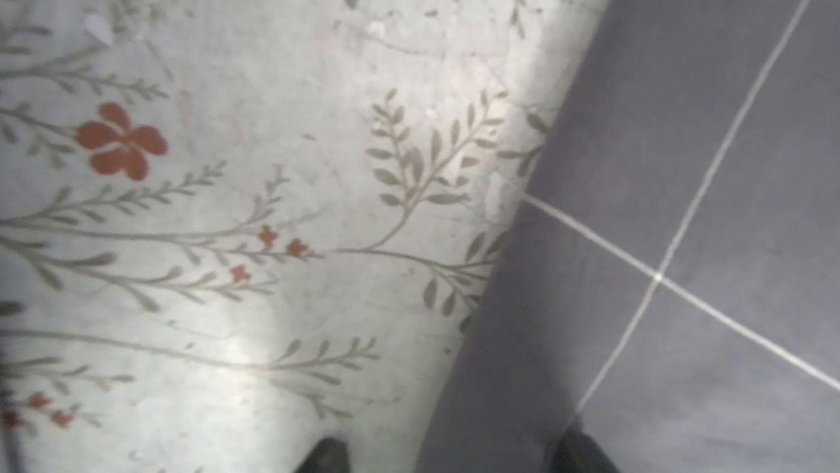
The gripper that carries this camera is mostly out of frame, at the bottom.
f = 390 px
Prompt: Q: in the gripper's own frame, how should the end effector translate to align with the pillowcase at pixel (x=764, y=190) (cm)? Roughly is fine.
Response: right: 7 and up: 6

